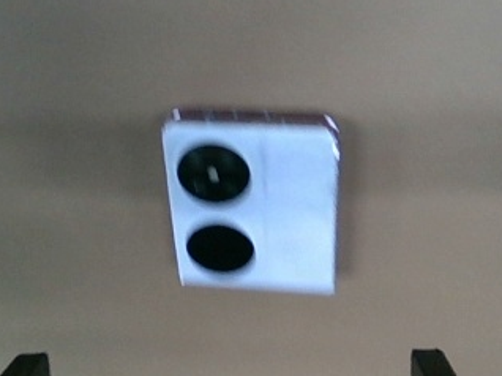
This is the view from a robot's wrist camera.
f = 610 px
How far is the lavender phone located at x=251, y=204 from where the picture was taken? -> ~0.266 meters
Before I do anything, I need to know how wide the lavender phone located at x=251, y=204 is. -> ~0.074 meters
